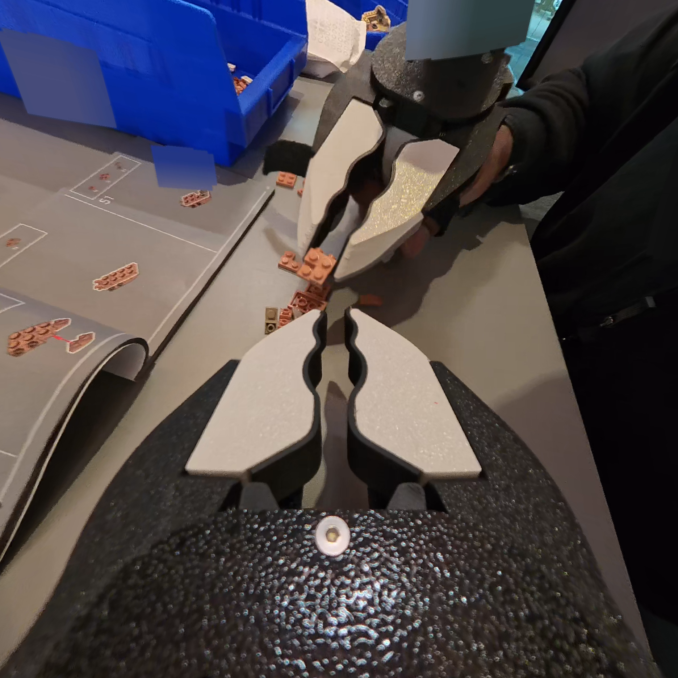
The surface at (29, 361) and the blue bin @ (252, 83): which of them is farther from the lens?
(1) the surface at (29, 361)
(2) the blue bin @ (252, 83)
2

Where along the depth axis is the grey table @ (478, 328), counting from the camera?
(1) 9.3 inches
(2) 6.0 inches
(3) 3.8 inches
1

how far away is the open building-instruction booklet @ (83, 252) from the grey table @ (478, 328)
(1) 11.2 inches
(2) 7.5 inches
1

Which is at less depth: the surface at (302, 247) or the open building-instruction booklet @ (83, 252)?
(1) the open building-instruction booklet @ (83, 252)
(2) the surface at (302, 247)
2

